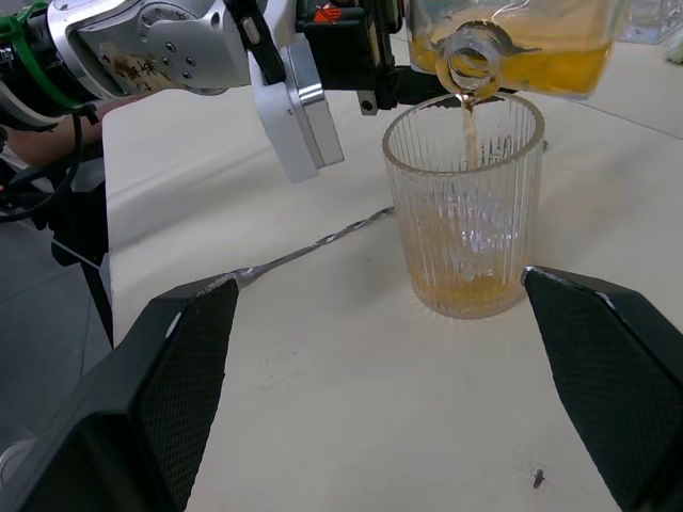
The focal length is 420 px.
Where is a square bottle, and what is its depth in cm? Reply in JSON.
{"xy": [511, 37], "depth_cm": 17.4}
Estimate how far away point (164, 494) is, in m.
0.06
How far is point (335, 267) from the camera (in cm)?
27.2
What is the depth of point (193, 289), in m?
0.08
